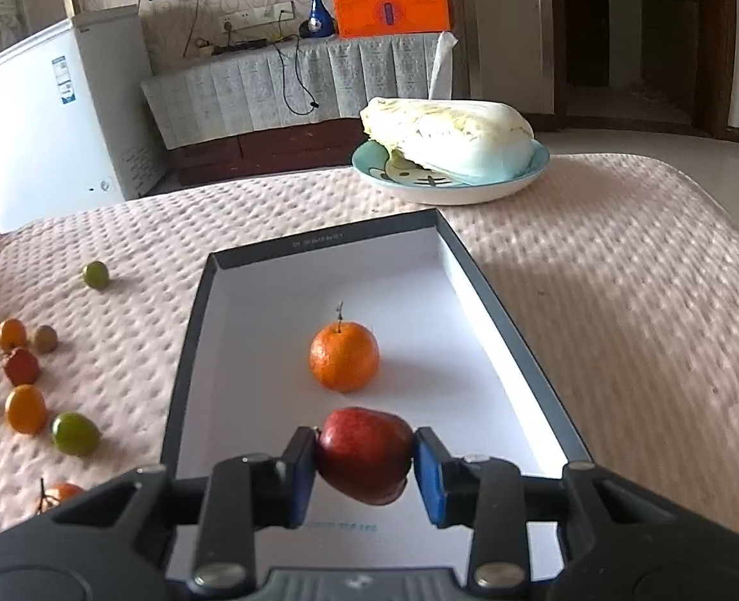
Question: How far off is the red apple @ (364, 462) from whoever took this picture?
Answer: The camera is 0.12 metres from the red apple @ (364, 462).

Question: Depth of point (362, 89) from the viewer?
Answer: About 1.63 metres.

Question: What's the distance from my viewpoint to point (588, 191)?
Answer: Around 0.44 metres.

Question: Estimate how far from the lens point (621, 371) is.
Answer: That's 0.25 metres.

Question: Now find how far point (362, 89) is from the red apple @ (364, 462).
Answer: Close to 1.72 metres.

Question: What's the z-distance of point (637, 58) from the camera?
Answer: Roughly 2.72 metres.

